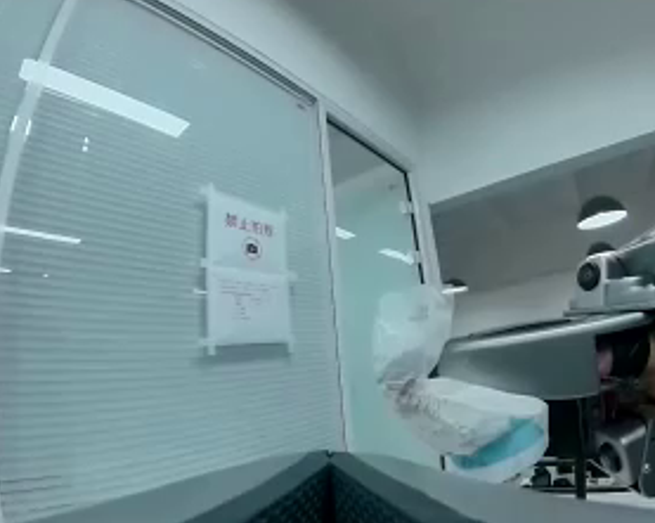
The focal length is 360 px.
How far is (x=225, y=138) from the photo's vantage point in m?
1.162

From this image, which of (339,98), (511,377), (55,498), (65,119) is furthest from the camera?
(339,98)

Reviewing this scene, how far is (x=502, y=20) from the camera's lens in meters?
2.249

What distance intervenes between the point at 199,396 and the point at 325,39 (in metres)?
1.913

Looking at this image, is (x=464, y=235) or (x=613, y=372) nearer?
(x=613, y=372)

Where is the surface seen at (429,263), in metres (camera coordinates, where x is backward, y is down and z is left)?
(-2.204, 0.014, -0.645)

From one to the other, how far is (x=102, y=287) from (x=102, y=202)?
21.4cm

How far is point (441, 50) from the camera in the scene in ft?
8.403

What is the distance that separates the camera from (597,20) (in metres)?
1.884

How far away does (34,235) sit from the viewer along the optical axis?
0.670 m

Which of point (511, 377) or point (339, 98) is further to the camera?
point (339, 98)

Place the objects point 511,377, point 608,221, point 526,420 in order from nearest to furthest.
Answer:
point 526,420
point 511,377
point 608,221

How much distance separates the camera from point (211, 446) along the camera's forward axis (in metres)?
0.874

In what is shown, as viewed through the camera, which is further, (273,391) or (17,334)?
(273,391)

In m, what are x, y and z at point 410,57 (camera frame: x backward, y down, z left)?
(-2.650, -1.672, -0.667)

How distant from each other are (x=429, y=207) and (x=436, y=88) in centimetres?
97.4

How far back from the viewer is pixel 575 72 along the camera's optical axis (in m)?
1.959

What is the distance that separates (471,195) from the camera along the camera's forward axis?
2.306 metres

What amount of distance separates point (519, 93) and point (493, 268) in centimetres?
399.3

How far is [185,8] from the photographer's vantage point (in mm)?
1095

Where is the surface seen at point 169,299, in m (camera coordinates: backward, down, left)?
(-0.892, 0.099, 0.416)

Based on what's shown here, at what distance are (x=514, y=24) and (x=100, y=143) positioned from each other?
2881mm

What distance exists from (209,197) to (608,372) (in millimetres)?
1073
